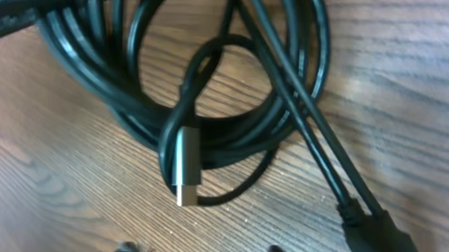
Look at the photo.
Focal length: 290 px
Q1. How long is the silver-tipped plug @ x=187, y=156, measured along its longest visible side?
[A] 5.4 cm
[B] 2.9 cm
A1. [B] 2.9 cm

